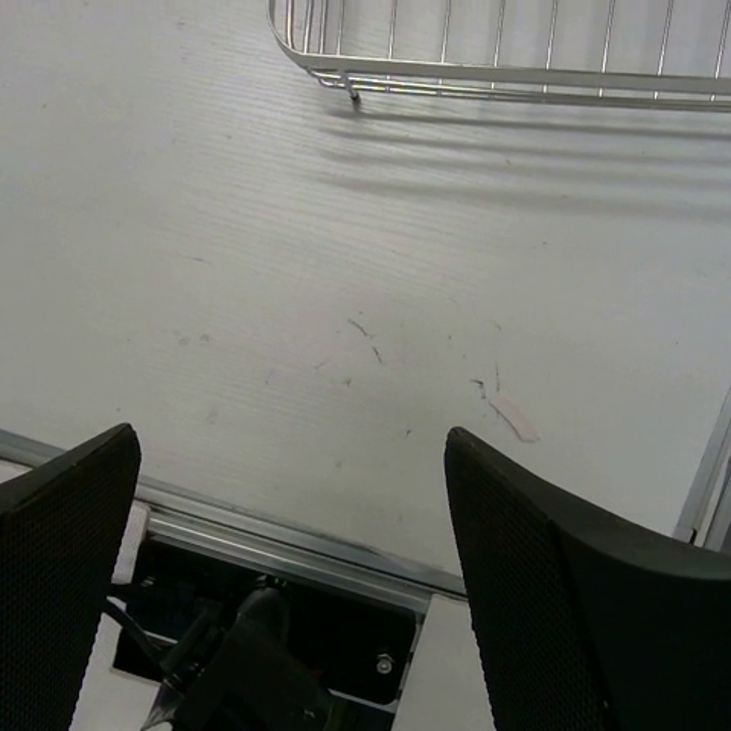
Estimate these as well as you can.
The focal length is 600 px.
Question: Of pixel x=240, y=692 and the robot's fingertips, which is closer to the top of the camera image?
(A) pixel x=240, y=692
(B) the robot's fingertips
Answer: B

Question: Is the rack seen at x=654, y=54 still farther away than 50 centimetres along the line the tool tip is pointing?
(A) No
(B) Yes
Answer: A

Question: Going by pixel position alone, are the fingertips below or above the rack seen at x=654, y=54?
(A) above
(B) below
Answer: B

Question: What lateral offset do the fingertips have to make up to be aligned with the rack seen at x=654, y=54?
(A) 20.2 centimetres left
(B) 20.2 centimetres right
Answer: B

